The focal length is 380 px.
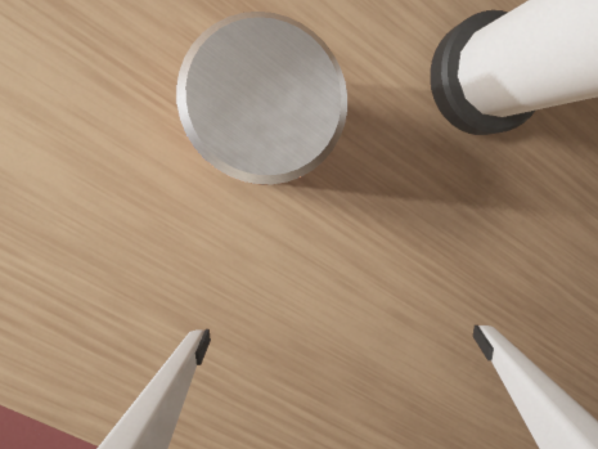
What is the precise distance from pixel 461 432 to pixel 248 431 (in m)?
0.18

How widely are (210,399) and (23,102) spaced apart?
23.6 cm

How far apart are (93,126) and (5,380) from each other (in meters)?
0.18

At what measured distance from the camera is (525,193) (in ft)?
1.01

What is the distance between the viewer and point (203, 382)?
0.28m

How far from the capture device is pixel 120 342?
0.893 feet

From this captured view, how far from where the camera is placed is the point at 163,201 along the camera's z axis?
26.4 centimetres

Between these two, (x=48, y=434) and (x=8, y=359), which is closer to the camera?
(x=8, y=359)

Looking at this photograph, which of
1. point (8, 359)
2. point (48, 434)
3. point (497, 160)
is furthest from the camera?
point (48, 434)

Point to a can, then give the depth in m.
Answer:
(261, 98), 0.159 m

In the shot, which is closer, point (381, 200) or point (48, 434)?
point (381, 200)

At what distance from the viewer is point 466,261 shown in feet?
1.00

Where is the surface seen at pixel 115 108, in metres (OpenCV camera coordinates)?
(-0.121, -0.077, 0.252)

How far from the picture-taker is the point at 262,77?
158 mm

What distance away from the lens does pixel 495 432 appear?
0.33 meters

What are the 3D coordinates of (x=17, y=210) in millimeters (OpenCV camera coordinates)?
(-180, -10, 252)

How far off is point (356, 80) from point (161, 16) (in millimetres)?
140

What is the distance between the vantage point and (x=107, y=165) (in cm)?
25.6
